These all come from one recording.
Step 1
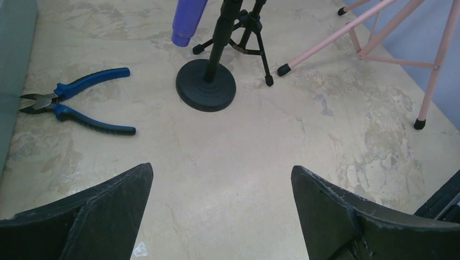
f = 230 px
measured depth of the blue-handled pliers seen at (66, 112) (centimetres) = 32.0
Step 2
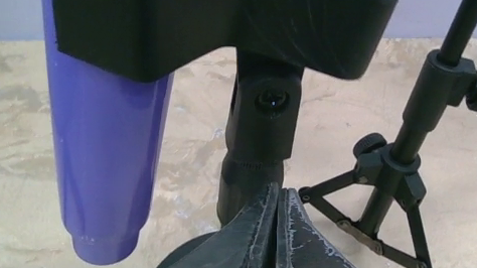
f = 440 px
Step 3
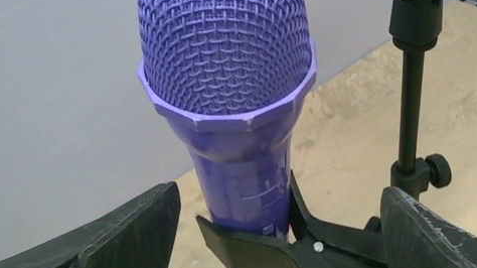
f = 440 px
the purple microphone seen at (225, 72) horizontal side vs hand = left
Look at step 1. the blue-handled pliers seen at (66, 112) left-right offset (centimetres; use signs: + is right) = -22.3
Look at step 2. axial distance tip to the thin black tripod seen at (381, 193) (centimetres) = 6.1
